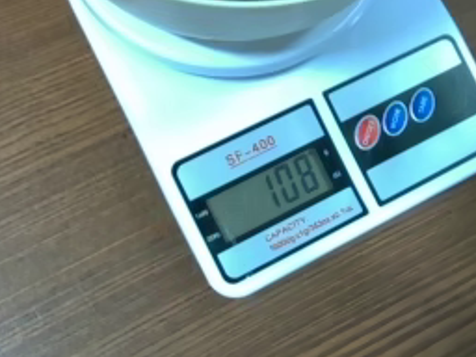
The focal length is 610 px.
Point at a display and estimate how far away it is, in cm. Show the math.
Position in the image: (292, 183)
Endpoints: (215, 222), (323, 167)
Size in pixels = √((323 - 215)² + (222 - 167)²) = 121 px
Actual size ≈ 5.1 cm
Depth = focal length × actual size / size in pixels = 610 × 5.1 / 121 = 25.7 cm
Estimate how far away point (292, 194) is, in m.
0.254
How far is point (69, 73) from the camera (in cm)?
27.4
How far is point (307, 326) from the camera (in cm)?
26.1
